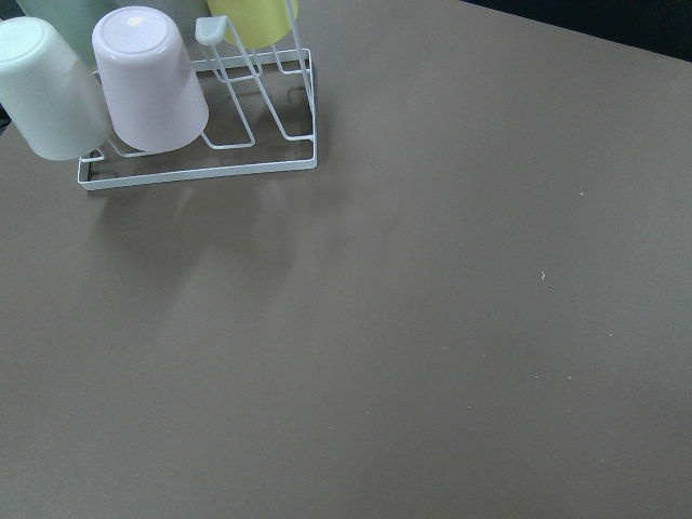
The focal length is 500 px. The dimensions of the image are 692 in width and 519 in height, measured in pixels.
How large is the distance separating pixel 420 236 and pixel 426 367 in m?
0.11

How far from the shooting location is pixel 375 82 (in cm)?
50.3

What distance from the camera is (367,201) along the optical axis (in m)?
0.46

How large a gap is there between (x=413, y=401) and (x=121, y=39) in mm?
336

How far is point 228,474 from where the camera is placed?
0.39m

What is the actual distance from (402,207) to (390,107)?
0.11 metres

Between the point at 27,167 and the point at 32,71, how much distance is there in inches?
7.59

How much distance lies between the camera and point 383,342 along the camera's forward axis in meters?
0.42

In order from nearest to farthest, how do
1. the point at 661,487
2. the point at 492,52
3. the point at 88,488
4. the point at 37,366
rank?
the point at 661,487, the point at 88,488, the point at 37,366, the point at 492,52

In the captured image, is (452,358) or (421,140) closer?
(452,358)

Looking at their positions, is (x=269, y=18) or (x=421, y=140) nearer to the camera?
(x=269, y=18)

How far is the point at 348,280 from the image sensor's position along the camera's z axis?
0.44m

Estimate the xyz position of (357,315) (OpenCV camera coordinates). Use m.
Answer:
(0.009, 0.045, 0.425)

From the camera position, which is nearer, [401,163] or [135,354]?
[135,354]

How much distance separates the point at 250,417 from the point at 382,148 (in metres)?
0.27

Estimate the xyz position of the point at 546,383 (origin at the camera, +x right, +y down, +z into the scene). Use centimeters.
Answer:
(15.7, 9.5, 39.6)

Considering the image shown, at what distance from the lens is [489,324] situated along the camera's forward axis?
1.359 feet

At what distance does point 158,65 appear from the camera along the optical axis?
1.119 ft

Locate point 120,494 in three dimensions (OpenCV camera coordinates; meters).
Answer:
(-0.176, 0.181, 0.390)

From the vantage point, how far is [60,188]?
488 millimetres

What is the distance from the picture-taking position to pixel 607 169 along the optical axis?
453mm

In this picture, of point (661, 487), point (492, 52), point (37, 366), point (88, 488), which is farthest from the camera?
point (492, 52)

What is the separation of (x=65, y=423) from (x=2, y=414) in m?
0.06
